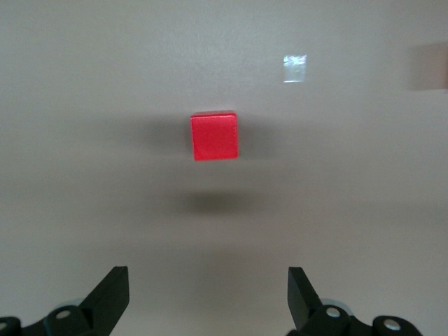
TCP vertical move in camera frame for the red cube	up
